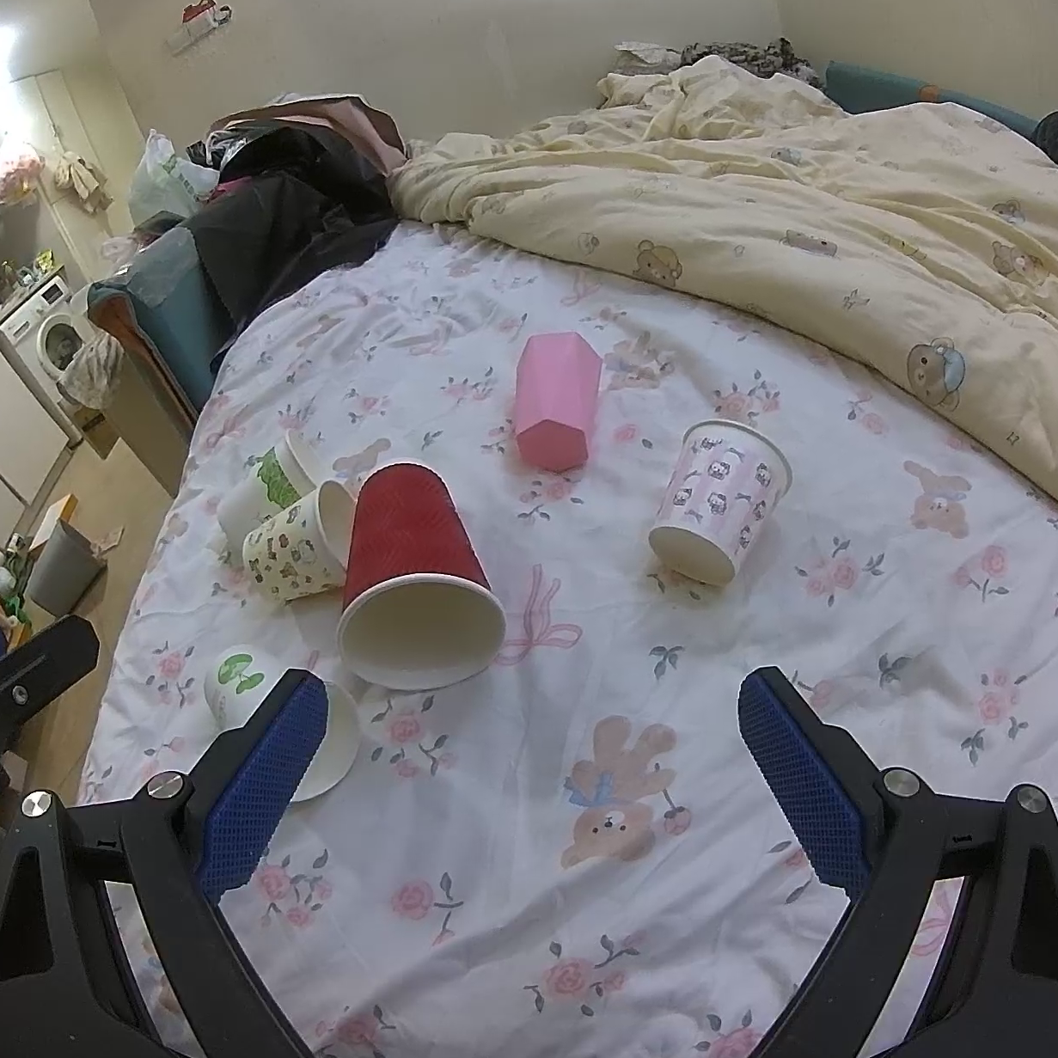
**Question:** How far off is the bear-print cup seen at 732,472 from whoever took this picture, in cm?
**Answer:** 26.6cm.

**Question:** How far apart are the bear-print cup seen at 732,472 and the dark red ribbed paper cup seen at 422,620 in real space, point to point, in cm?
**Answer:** 18.1cm.

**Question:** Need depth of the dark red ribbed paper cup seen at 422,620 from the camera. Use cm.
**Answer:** 26.9cm.

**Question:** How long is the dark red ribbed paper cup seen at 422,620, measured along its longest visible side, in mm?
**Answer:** 125mm.

